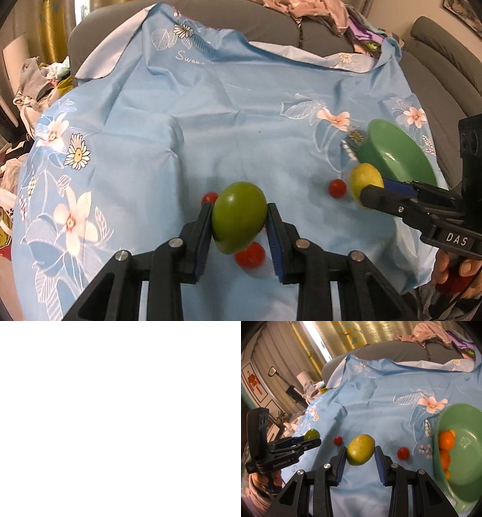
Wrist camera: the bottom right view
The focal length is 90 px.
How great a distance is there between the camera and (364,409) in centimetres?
31.8

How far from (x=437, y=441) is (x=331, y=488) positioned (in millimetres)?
218

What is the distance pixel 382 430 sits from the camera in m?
0.247

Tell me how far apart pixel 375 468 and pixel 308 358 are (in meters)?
1.365

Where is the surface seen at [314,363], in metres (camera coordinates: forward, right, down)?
(0.890, -0.593, -0.772)

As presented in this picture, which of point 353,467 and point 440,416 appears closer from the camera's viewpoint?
point 440,416

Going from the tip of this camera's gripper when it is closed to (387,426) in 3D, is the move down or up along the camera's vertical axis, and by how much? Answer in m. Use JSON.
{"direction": "up", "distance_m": 0.032}

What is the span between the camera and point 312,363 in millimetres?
912

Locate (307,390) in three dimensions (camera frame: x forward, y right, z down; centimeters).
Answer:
(65.4, -45.2, -28.9)

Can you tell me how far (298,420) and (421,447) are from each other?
0.861 meters

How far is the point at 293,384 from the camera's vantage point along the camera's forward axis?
1150 millimetres

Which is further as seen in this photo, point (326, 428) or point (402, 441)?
point (326, 428)

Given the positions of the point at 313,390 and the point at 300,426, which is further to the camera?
the point at 313,390

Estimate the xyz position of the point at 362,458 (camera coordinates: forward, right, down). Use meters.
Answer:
(0.105, 0.002, 0.041)

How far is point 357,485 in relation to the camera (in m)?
0.169

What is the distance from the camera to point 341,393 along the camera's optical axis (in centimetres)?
48.1

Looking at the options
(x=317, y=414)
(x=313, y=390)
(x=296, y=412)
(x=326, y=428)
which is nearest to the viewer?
(x=326, y=428)

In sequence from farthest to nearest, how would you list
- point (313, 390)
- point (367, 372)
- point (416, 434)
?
point (313, 390), point (367, 372), point (416, 434)

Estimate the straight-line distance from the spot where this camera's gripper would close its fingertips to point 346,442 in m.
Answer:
0.145

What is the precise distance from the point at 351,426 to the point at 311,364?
1.215m

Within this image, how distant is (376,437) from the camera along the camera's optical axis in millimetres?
240

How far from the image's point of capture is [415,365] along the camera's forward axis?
1.165 feet

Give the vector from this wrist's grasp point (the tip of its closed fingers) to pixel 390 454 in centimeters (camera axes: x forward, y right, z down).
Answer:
(6.6, 6.6, 3.2)

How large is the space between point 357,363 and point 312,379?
947 millimetres

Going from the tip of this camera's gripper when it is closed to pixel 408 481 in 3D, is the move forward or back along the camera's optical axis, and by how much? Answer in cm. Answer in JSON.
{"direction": "back", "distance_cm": 6.7}

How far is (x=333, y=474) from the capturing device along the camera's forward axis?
7.0 cm

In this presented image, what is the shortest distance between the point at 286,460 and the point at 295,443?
3.48 inches
